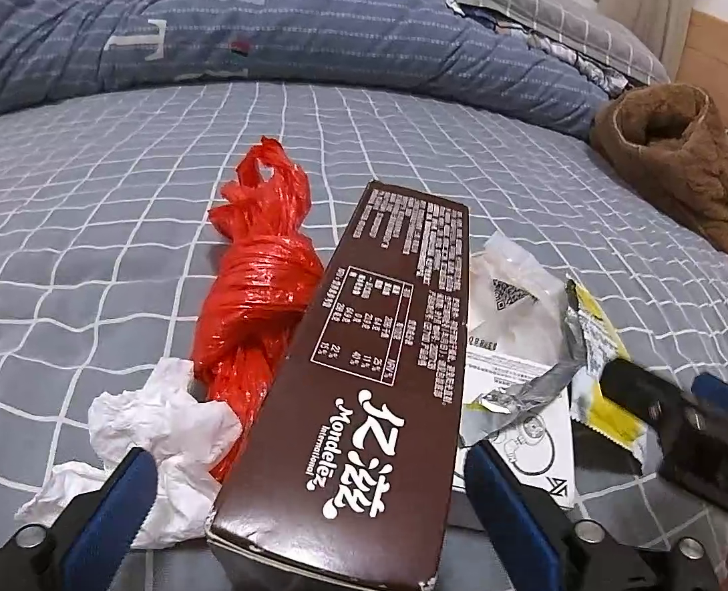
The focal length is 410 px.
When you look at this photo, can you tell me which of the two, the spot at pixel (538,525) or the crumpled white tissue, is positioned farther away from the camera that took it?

crumpled white tissue

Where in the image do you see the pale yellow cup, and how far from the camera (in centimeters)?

Pale yellow cup not visible

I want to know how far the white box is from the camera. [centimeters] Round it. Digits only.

14

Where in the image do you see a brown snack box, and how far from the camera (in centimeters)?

(367,386), 9cm

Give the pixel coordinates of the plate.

Not in view

